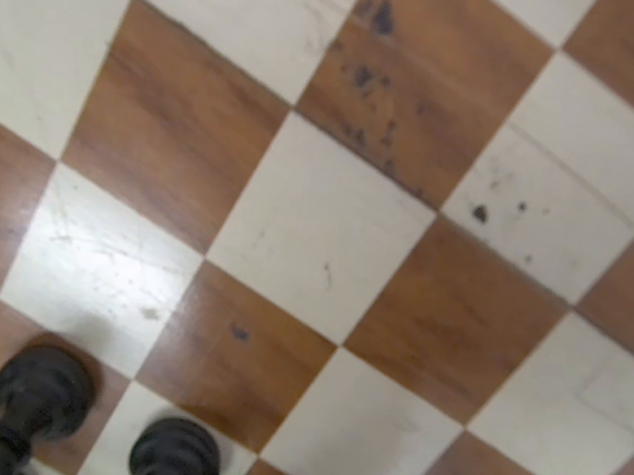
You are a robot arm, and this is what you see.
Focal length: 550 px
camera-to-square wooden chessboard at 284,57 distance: 3.0 inches
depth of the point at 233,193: 3.2 inches
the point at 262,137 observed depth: 3.1 inches
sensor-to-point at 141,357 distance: 3.5 inches
